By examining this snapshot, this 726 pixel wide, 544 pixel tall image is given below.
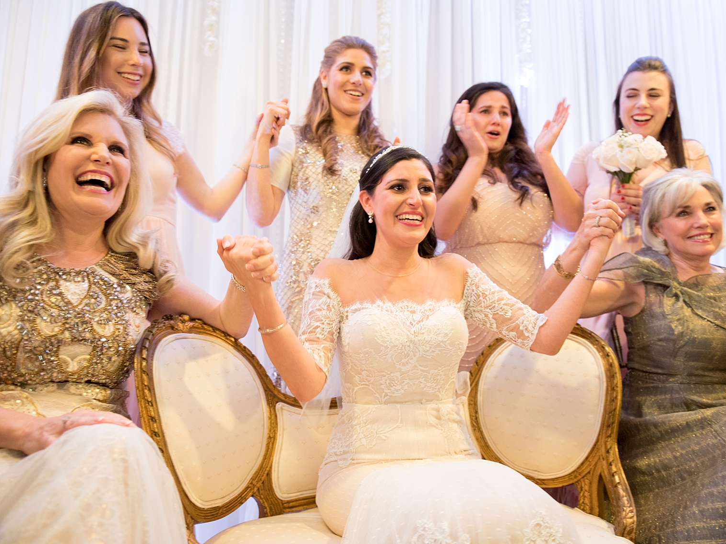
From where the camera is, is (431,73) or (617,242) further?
(431,73)

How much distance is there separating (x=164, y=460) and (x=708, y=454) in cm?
163

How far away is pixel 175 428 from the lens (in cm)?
184

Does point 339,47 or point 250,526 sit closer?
point 250,526

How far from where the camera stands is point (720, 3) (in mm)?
4073

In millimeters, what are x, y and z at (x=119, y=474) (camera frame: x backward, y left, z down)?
(-1341, 505, 421)

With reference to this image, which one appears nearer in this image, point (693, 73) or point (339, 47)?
point (339, 47)

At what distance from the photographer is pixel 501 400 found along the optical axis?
2.25 meters

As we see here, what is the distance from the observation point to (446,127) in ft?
10.7

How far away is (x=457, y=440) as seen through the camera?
1.94m

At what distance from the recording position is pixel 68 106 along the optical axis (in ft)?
6.15

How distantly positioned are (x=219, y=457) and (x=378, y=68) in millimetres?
2192

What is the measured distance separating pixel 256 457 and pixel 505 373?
2.95 feet

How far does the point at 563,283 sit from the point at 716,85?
270cm

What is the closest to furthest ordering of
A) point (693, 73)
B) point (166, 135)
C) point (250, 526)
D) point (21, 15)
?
point (250, 526), point (166, 135), point (21, 15), point (693, 73)

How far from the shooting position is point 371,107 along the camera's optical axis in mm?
2892

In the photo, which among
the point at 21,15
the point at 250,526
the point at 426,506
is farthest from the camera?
the point at 21,15

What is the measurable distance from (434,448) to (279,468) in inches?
20.2

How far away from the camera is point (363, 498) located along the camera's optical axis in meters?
1.57

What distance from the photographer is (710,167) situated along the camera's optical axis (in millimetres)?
3032

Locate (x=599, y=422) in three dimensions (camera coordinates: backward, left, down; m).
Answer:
(-2.14, -0.79, 0.50)

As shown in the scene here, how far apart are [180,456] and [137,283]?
523mm

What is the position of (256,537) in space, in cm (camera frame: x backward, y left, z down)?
(-174, 29, 71)
